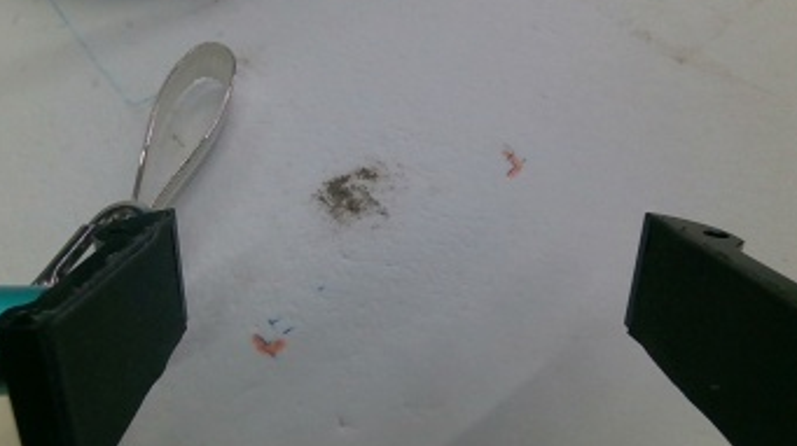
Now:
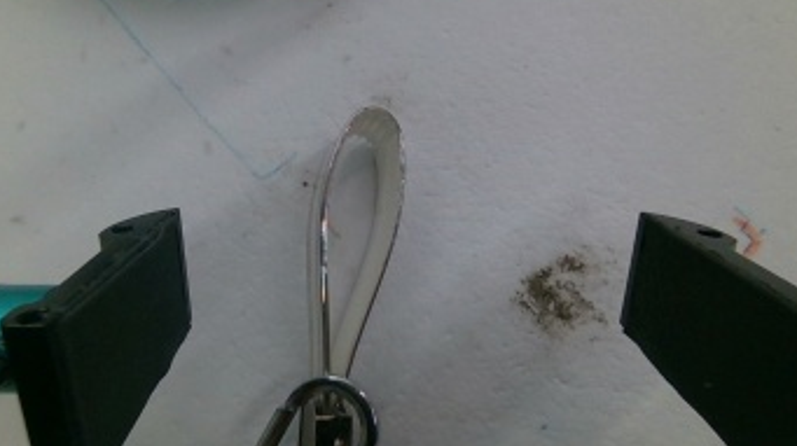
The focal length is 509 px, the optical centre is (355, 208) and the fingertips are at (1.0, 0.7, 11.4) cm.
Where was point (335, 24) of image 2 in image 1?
[217, 13]
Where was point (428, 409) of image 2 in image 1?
[226, 270]
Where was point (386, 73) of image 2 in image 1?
[248, 44]
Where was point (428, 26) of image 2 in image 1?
[289, 18]
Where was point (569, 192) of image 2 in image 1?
[374, 126]
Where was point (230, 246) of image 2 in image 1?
[94, 148]
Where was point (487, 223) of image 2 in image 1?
[304, 143]
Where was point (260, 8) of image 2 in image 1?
[163, 0]
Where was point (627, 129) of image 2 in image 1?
[428, 89]
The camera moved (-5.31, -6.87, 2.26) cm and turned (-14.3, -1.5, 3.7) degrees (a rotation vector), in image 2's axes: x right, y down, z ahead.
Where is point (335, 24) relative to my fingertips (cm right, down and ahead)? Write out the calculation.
Match in image 1: (217, 13)
Lens distortion: small
With the camera's turn undone = (217, 13) rotated by (14.3, 1.5, -3.7) degrees = (195, -139)
Disparity in y = -139 − 24 = -163 px
Pixels from centre = -139 − 208 = -347 px
Depth = (focal length × move down − pixels from centre × move ahead) ÷ disparity = (509 × (-6.87) − (-347) × 2.26) ÷ (-163) = (-3496.83 − (-784.22)) ÷ (-163) = -2712.61 ÷ (-163) = 16.6 cm
Right of the camera = (x − centre x) × depth ÷ focal length = (335 − 355) × 16.6 ÷ 509 = -0.7 cm
Down from the camera = (y − centre y) × depth ÷ focal length = (24 − 208) × 16.6 ÷ 509 = -6.0 cm
From the fingertips = (right, down, depth) − fingertips = (-0.7, -6.0, 16.6) − (1.0, 0.7, 11.4) = (-1.7, -6.7, 5.2) cm
Is that point where the fingertips would close? no
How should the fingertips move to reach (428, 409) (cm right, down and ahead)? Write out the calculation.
Match in image 1: (226, 270)
Lens distortion: small
With the camera's turn undone = (226, 270) rotated by (14.3, 1.5, -3.7) degrees = (240, 150)
Disparity in y = 150 − 409 = -259 px
Pixels from centre = 150 − 208 = -58 px
Depth = (focal length × move down − pixels from centre × move ahead) ÷ disparity = (509 × (-6.87) − (-58) × 2.26) ÷ (-259) = (-3496.83 − (-131.08)) ÷ (-259) = -3365.75 ÷ (-259) = 13.0 cm
Right of the camera = (x − centre x) × depth ÷ focal length = (428 − 355) × 13.0 ÷ 509 = 1.9 cm
Down from the camera = (y − centre y) × depth ÷ focal length = (409 − 208) × 13.0 ÷ 509 = 5.1 cm
From the fingertips = (right, down, depth) − fingertips = (1.9, 5.1, 13.0) − (1.0, 0.7, 11.4) = (0.9, 4.4, 1.6) cm
Is that point where the fingertips would close? no
